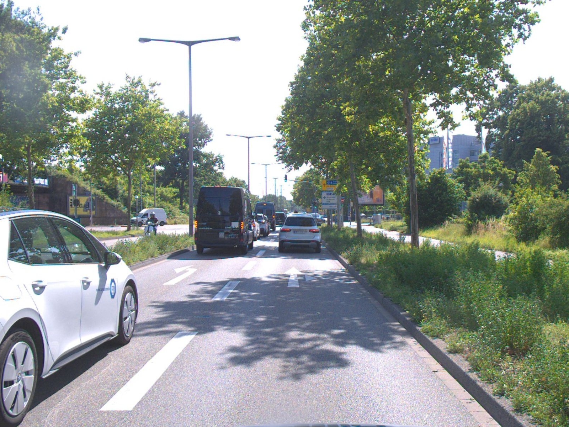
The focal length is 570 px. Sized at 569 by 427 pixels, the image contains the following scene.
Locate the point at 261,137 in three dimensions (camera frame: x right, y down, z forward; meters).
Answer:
(-2.72, -8.53, 67.44)

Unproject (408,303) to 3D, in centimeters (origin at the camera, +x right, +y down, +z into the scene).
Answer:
(194, 135, 897)

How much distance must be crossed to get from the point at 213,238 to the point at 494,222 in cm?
1916

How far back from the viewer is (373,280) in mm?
11838

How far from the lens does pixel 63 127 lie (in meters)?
31.2

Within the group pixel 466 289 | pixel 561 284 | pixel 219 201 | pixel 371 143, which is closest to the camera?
pixel 466 289

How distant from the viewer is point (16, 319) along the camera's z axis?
4.12 m

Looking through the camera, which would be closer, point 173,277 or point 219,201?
point 173,277

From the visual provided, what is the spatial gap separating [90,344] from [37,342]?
1.10 meters

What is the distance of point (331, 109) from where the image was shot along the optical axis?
95.9 feet

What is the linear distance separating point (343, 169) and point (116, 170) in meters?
24.6

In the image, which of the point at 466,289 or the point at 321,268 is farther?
the point at 321,268

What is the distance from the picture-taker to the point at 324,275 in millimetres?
15190

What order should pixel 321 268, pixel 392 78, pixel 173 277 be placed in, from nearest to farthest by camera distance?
pixel 173 277 < pixel 392 78 < pixel 321 268

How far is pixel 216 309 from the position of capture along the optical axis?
951 centimetres

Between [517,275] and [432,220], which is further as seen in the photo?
[432,220]

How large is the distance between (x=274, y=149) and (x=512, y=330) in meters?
55.9

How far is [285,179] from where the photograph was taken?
67111 millimetres

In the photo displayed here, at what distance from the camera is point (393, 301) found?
9.55 meters

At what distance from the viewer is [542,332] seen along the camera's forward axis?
6.71 m

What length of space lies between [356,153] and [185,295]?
2095 cm

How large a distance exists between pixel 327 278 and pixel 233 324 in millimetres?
6334

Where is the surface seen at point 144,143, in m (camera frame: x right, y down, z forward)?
(-11.76, -5.62, 48.98)
